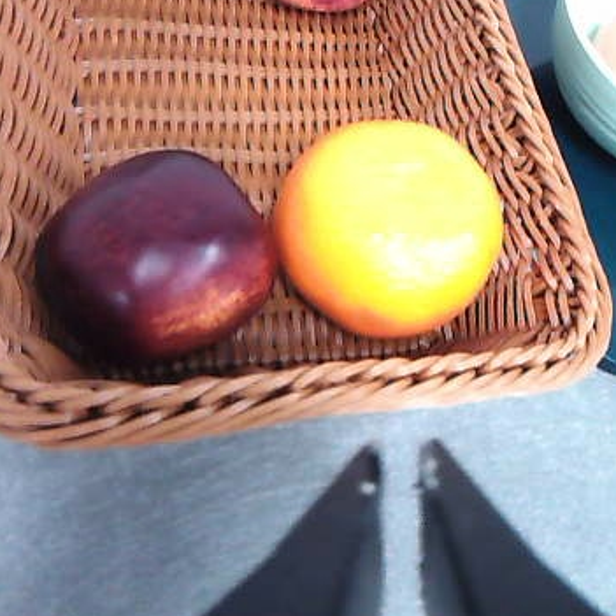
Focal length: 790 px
(1) What's the dark purple fruit at (155,258)'s width?
Solution: 6.2 cm.
(2) What's the camera's distance to the dark purple fruit at (155,258)?
Solution: 21.8 cm.
